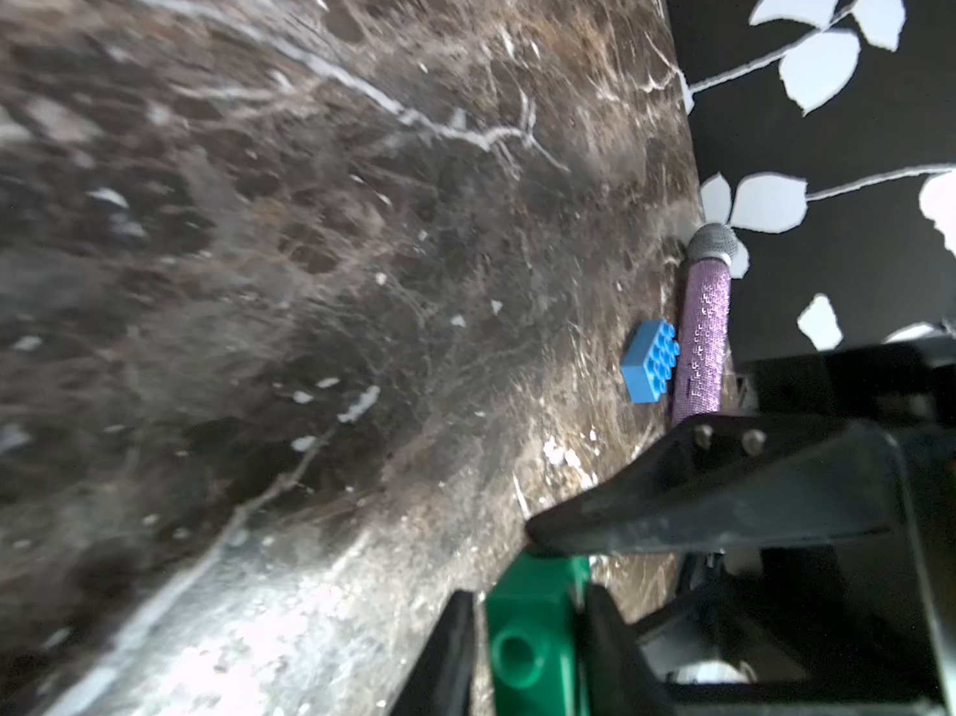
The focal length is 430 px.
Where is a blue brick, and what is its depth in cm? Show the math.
Location: (650, 359)
Edges: (636, 402), (662, 319)
Size in pixels = sqrt((662 - 636)**2 + (402 - 319)**2) = 87 px
Physical size ~ 6.8 cm
Depth = focal length * physical size / size in pixels = 430 * 6.8 / 87 = 33.6 cm
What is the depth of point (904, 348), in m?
0.102
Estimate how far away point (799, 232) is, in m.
0.584
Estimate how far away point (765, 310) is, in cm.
63.9
